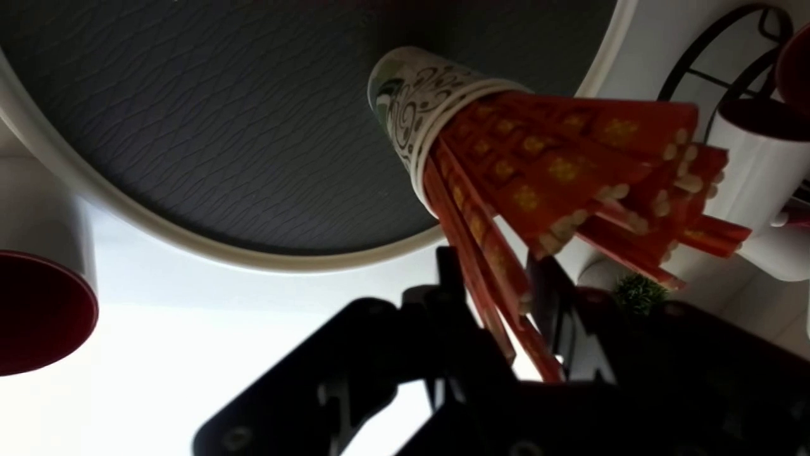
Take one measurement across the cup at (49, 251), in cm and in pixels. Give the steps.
True size ≈ 11.6 cm
Endpoints: (49, 171), (49, 364)
Size in the image = 364 - 171 = 193 px
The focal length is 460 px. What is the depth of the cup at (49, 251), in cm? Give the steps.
Depth = focal length · true size / size in the image = 460 · 11.6 / 193 = 27.6 cm
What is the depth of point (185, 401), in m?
0.487
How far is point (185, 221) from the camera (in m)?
0.346
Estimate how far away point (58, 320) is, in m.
0.282
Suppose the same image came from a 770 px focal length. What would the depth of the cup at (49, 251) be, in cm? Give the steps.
Depth = focal length · true size / size in the image = 770 · 11.6 / 193 = 46.3 cm
